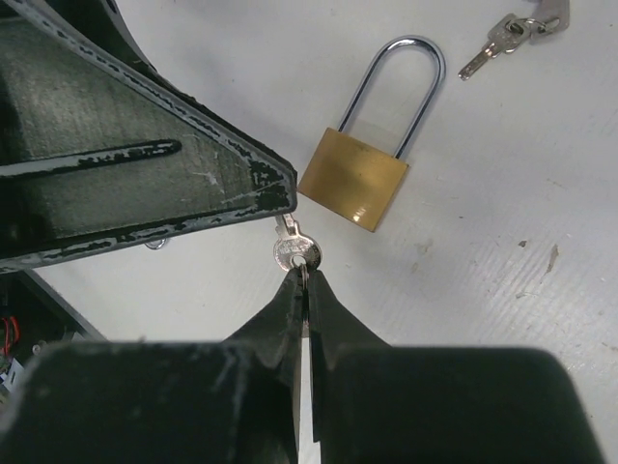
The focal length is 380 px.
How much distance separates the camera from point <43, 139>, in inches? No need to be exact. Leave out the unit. 4
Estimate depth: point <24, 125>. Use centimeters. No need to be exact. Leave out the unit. 10
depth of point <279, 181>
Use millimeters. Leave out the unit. 107
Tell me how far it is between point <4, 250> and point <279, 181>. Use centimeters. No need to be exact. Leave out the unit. 7
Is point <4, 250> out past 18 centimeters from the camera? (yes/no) No
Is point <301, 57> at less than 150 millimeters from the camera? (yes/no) No
